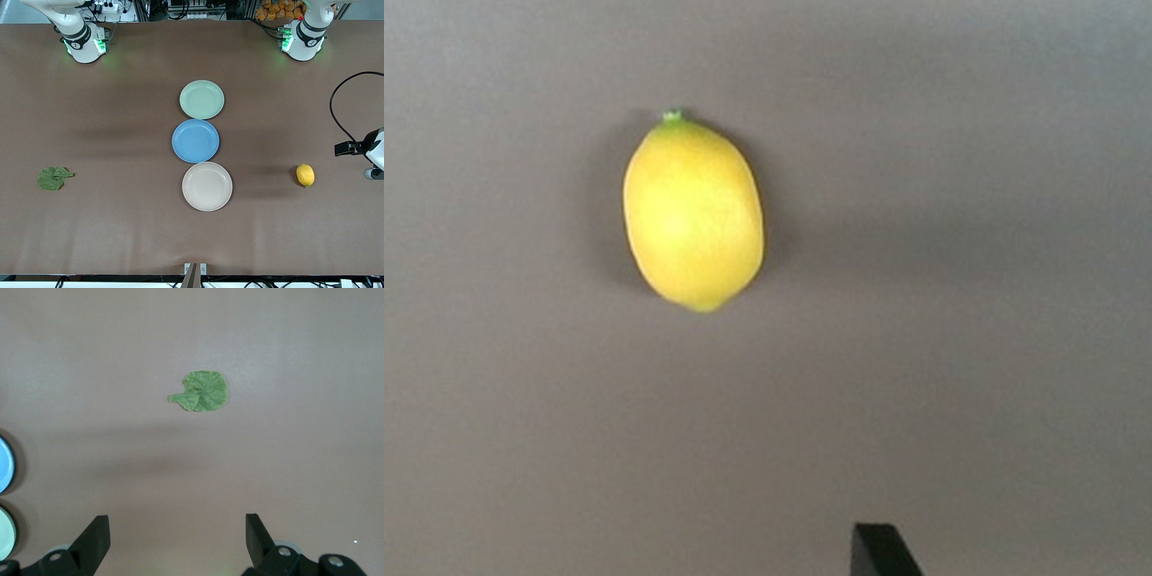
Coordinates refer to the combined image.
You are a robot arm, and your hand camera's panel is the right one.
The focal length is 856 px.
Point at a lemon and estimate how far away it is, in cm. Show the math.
Position in the image: (695, 211)
Edges: (694, 119), (694, 311)
Span in the image = 311 - 119 = 192 px
Physical span ≈ 8.8 cm
Distance from the camera = focal length · physical span / span in the image = 856 · 8.8 / 192 = 39.2 cm
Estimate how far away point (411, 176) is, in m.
0.42
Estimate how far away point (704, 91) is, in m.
0.41
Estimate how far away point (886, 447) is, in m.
0.47
